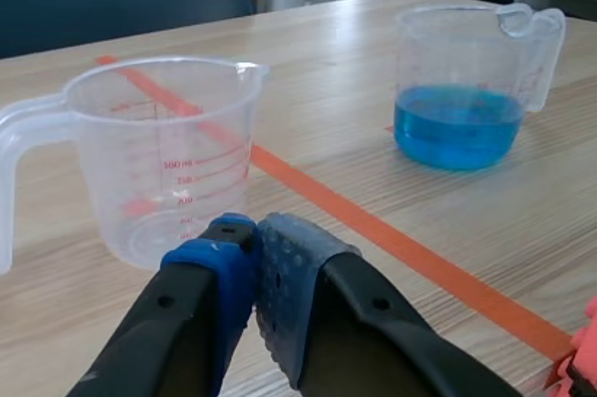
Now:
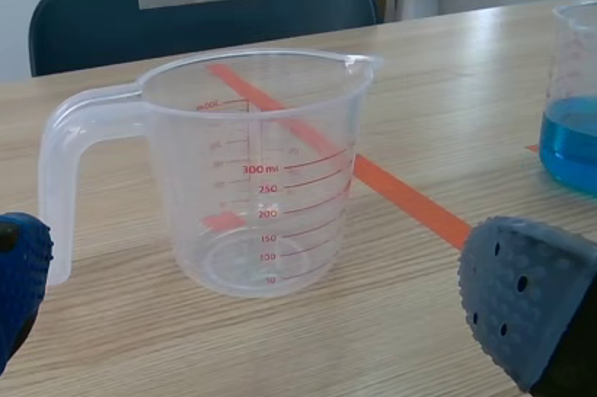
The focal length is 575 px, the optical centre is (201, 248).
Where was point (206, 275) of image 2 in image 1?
[132, 255]
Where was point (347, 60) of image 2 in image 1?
[238, 67]
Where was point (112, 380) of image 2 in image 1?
[65, 350]
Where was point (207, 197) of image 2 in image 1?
[133, 189]
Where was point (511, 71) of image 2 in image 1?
[370, 60]
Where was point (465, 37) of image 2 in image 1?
[329, 27]
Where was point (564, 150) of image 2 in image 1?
[411, 131]
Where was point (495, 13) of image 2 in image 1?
[354, 4]
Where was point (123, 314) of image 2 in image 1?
[63, 295]
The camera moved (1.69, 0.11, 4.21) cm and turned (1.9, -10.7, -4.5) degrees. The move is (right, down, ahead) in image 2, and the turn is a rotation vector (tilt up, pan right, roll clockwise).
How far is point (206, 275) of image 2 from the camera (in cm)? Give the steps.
Same point in image 1: (132, 255)
Lens distortion: small
Corrected for the turn = (132, 255) rotated by (-1.9, 10.7, 4.5) degrees = (239, 273)
Disparity in x = 239 - 206 = 33 px
Pixels from centre = 239 - 201 = 38 px
Depth = (focal length * move right - pixels from centre * move ahead) / disparity = (575 * 1.69 - 38 * 4.21) / 33 = (971.75 - 159.98) / 33 = 811.77 / 33 = 24.6 cm
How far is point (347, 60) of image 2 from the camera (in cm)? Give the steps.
Same point in image 1: (238, 67)
Lens distortion: small
Corrected for the turn = (238, 67) rotated by (-1.9, 10.7, 4.5) degrees = (361, 90)
Disparity in y = 90 - 60 = 30 px
Pixels from centre = 90 - 248 = -158 px
Depth = (focal length * move down - pixels from centre * move ahead) / disparity = (575 * 0.11 - (-158) * 4.21) / 30 = (63.25 - (-665.18)) / 30 = 728.43 / 30 = 24.3 cm
